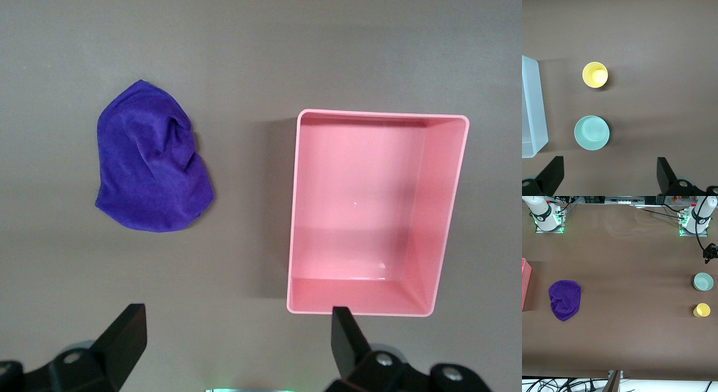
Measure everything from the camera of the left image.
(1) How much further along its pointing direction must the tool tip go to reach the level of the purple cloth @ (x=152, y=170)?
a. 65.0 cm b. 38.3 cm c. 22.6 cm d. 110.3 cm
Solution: b.
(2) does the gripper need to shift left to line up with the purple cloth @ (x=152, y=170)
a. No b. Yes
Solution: b.
